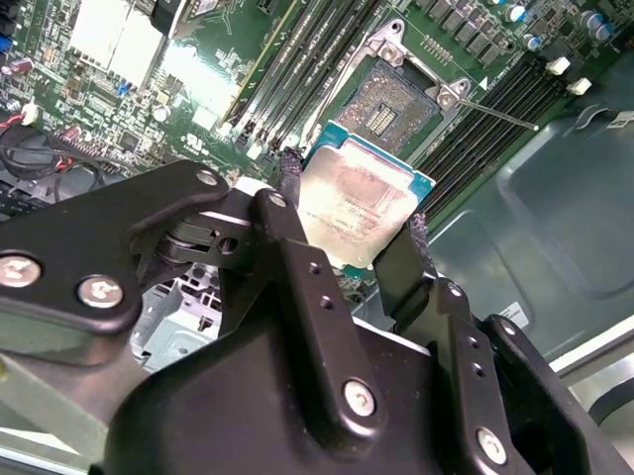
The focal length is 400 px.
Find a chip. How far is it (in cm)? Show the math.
Pixel: (369, 189)
Endpoints: (301, 172), (397, 230)
Apparent span = √((397 − 301)² + (230 − 172)²) = 112 px
Actual span ≈ 4.2 cm
Distance = focal length × actual span / apparent span = 400 × 4.2 / 112 = 15.0 cm
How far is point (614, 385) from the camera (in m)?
0.296
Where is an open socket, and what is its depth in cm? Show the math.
Pixel: (398, 104)
Endpoints: (356, 89), (416, 134)
Apparent span = √((416 − 356)² + (134 − 89)²) = 75 px
Actual span ≈ 4.9 cm
Distance = focal length × actual span / apparent span = 400 × 4.9 / 75 = 26.1 cm
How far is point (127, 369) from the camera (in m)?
0.063
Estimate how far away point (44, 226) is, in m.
0.066
